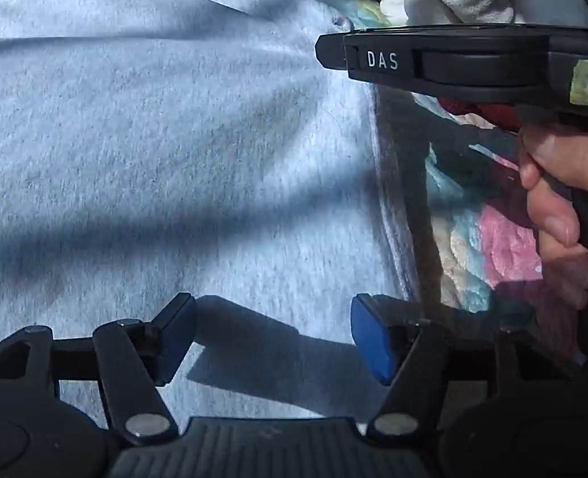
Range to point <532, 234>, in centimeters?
27.3 cm
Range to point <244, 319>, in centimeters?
16.0 cm
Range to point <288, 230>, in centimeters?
17.9 cm
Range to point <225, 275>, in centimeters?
16.6 cm
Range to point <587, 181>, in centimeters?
12.3 cm
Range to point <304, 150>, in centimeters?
19.6 cm
